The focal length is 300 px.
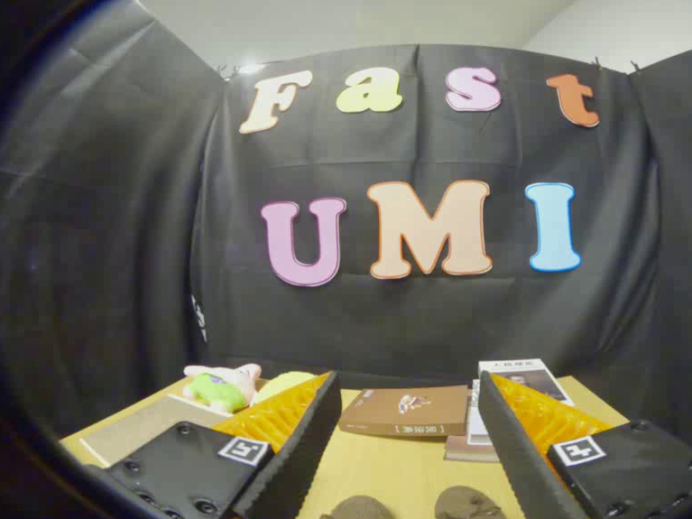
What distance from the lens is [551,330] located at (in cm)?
71.9

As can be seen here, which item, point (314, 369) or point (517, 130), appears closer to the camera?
point (517, 130)

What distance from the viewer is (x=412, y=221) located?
838mm

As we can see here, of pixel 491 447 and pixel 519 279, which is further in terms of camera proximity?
pixel 519 279

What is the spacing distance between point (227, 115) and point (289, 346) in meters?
1.017

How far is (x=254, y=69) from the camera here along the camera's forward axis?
99.6cm

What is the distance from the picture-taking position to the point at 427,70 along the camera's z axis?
80.8cm

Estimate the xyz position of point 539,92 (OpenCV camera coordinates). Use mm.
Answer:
(621, -689, 705)

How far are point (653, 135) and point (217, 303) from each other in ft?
5.904

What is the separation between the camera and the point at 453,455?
37.9 centimetres

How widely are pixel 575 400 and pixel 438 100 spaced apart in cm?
108.1

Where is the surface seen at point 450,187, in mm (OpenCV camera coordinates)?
(298, -247, 805)

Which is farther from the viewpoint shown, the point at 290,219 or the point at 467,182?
the point at 290,219

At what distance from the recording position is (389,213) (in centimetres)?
85.5

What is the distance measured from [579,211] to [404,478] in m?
0.940

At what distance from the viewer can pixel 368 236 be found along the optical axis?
2.866ft

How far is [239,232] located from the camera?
3.263 feet

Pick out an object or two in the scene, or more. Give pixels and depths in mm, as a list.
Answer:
- square black-and-white marker tag (242, 450): 66 mm
